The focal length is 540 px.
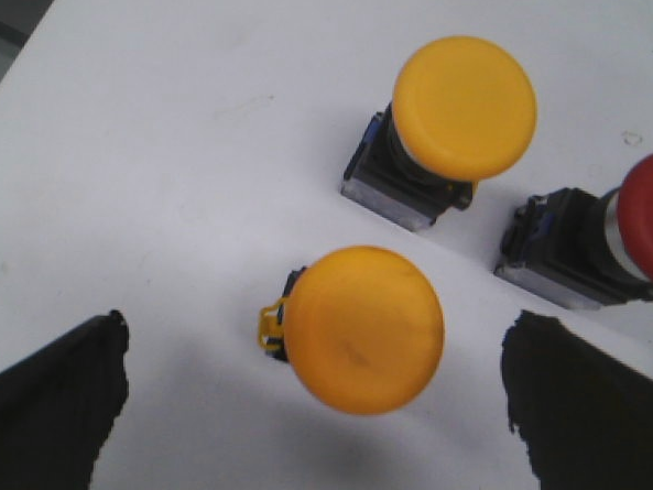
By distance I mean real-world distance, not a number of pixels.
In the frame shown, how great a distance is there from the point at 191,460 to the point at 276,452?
0.029 m

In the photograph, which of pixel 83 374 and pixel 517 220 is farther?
pixel 517 220

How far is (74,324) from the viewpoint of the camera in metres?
0.188

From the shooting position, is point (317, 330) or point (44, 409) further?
point (317, 330)

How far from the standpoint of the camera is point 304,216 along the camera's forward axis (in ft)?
0.674

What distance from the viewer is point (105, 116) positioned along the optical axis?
201 millimetres

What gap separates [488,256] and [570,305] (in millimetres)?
35

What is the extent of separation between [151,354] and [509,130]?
0.448 ft

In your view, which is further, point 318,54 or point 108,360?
point 318,54

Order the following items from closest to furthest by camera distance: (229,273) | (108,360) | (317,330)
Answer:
(108,360), (317,330), (229,273)

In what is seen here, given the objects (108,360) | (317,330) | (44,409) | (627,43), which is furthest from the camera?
(627,43)

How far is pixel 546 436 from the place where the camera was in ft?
0.302

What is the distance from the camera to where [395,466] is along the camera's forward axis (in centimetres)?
19.5

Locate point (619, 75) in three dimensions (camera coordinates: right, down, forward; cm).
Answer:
(12.6, -7.3, 23.4)

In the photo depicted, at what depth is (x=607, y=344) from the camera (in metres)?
0.215

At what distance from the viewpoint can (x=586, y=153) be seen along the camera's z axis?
0.739ft

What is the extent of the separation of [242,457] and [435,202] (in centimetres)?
10.8

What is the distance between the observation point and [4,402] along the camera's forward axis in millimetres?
69

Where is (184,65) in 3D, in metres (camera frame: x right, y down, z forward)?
(-0.055, -0.070, 0.209)

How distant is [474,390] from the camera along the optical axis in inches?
8.02

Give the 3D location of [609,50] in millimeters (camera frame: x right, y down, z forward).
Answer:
(123, -85, 235)

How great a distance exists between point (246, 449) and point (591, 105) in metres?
0.195

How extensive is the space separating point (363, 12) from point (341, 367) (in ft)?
0.525
